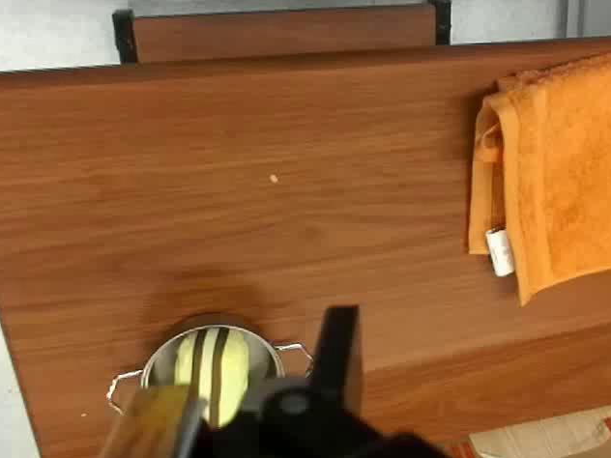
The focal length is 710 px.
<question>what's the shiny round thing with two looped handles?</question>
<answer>It's a small metal pot.</answer>
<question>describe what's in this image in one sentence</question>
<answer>A wooden table seen from above, with an orange towel on the right and a small metal pot holding a pale yellow object near the gripper at the bottom.</answer>
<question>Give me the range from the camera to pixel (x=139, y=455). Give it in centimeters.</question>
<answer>About 10.5 cm.</answer>
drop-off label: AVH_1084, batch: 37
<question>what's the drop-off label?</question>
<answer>AVH_1084</answer>
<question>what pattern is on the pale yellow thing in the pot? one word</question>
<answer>Striped</answer>
